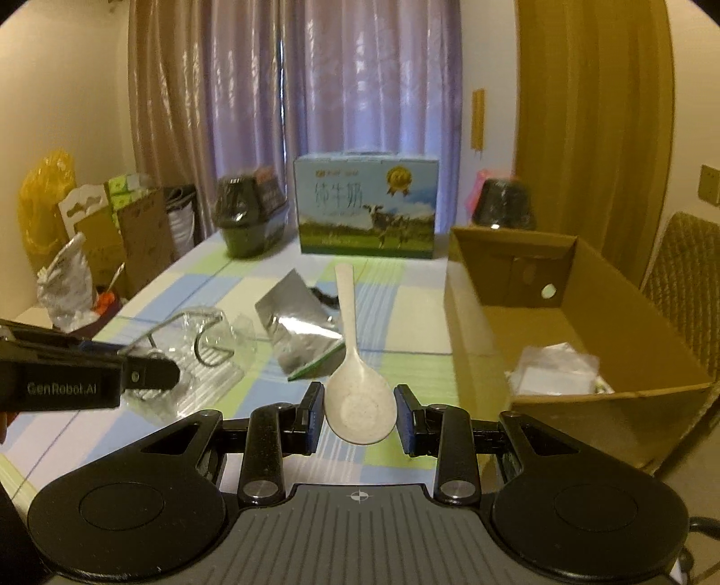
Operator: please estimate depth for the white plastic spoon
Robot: 14 cm.
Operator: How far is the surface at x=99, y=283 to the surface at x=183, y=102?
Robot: Best guess: 105 cm.
